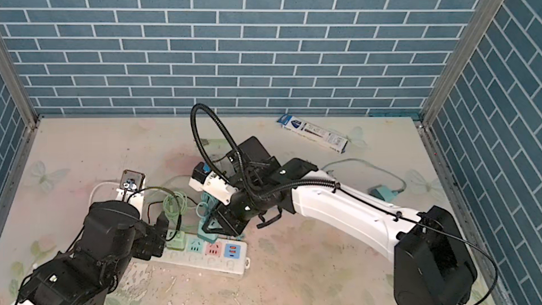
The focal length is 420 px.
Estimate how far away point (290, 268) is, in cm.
93.8
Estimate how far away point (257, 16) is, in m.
1.027
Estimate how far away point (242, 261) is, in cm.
91.9
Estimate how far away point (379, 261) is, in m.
0.942
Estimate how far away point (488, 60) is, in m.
1.021
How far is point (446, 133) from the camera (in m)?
1.206
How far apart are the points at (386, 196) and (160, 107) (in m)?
0.676
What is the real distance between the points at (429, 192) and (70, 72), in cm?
101.5
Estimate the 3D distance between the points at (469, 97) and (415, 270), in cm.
78.9
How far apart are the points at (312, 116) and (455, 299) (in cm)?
81.5
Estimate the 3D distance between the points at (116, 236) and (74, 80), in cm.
76.0
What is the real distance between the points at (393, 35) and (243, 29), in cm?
38.8
